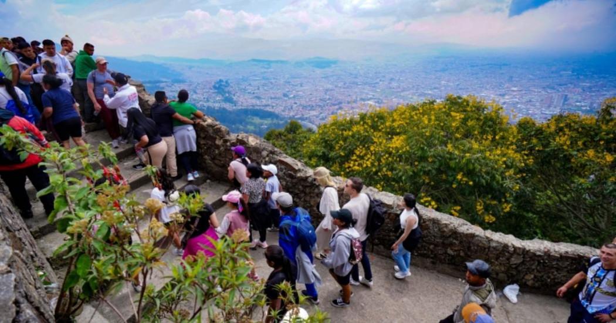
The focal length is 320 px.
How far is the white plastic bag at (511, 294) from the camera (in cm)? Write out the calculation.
Opposite edges: (513, 283), (513, 303)
Actual span ≈ 33.4 cm
Span in the image = 303 - 283 = 20 px
Distance from the camera = focal length · actual span / span in the image = 320 · 33.4 / 20 = 534.4 cm
